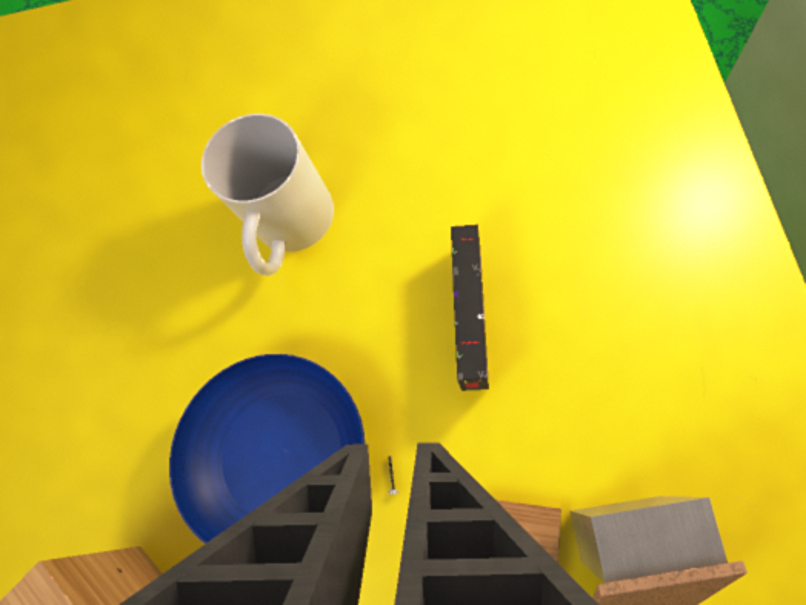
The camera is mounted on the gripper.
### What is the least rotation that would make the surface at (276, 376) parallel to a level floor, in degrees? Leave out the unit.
43

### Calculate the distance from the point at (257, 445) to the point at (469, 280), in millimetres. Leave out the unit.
201

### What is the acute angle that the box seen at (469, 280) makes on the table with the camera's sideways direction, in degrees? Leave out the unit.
89

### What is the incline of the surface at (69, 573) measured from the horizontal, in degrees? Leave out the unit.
90

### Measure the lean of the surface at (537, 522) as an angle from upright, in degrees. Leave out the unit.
90

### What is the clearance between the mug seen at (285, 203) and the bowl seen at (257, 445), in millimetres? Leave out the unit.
59

